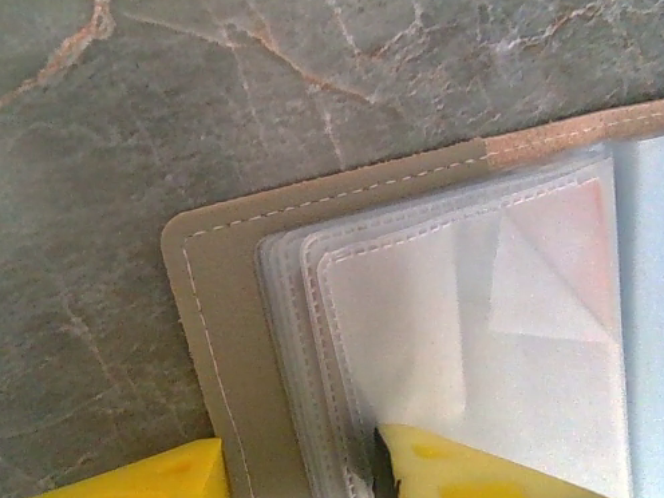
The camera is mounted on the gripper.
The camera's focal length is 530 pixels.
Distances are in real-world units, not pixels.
Tell me how far it is between the point at (133, 119) and the point at (305, 119).
Roughly 0.027 meters.

depth of the point at (434, 14)
Roughly 0.090 meters.

Of the point at (159, 27) and the point at (287, 421), which sits deeper in the scene?
The point at (287, 421).

I need to know if the point at (133, 119) is closer than 0.034 meters to the camera.
No.

So how far is the point at (384, 450) from the point at (159, 27)?
Roughly 0.072 meters.

Camera-to-point at (305, 119) range?
Roughly 0.086 meters.

